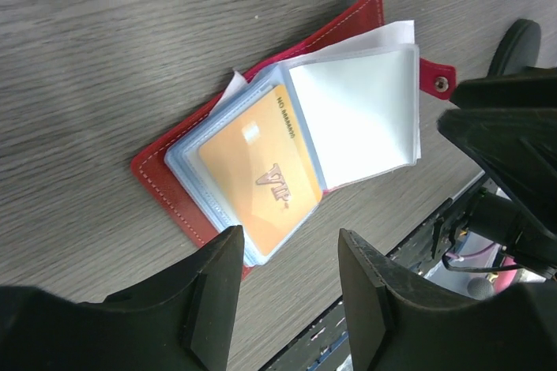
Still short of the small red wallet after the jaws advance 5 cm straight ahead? yes
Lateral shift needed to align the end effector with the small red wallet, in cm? 4.0 cm to the right
